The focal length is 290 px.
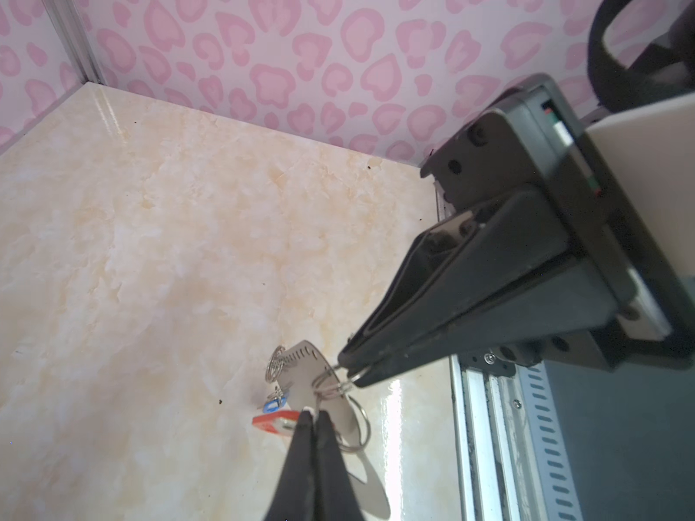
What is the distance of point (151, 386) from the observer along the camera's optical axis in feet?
0.954

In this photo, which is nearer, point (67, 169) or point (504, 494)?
point (504, 494)

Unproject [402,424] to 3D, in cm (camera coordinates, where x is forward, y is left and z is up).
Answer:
(34.2, -5.9, -17.4)

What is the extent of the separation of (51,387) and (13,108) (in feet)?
1.522

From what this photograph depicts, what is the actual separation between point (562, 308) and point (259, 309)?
0.326 metres

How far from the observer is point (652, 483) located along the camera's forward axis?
38.3 cm

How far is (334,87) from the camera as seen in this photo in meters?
0.564

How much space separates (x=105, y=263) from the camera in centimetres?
34.3

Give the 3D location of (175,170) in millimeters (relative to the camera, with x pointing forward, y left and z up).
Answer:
(449, 285, 138)

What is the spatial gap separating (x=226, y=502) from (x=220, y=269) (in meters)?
0.241

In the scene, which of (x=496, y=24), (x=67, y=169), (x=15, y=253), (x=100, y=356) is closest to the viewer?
(x=100, y=356)

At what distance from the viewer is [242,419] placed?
29.9 centimetres

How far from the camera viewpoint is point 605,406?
1.378ft

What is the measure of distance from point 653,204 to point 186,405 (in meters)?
0.360

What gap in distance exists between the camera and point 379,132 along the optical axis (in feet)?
2.060

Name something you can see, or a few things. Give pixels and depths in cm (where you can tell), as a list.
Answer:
- wire split ring (330, 383)
- keyring (272, 365)
- red-orange key (273, 422)
- desk (87, 270): 33.3 cm

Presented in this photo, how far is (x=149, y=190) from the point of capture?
1.367ft
